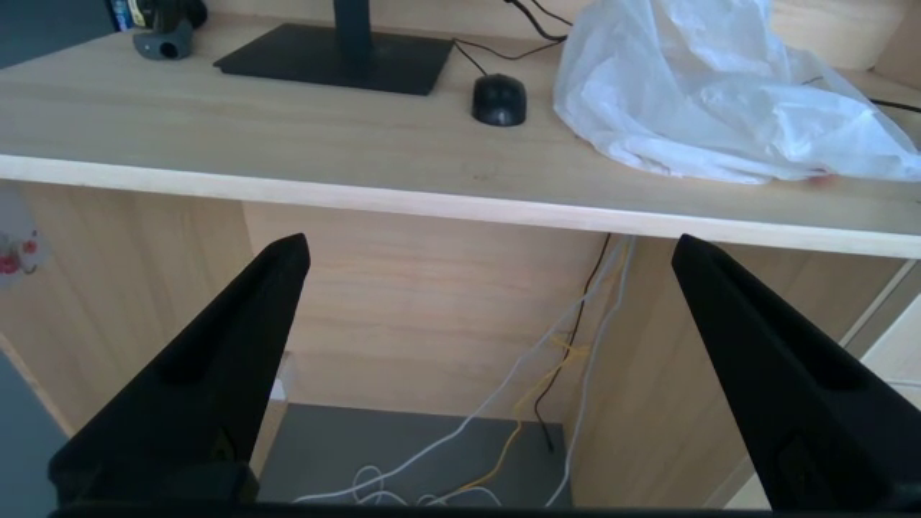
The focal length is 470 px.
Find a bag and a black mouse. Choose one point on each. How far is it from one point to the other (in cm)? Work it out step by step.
Bag: at (692, 98), depth ≈ 32.6 cm
Black mouse: at (500, 95), depth ≈ 40.3 cm
Gap in the image plane ≈ 13.4 cm
Depth gap = 40.3 - 32.6 = 7.7 cm
Distance = √(gap in the image plane² + depth gap²) = √(13.4² + 7.7²) = 15.5 cm
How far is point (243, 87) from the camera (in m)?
0.43
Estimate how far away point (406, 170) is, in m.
0.33
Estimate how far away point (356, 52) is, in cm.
50.9
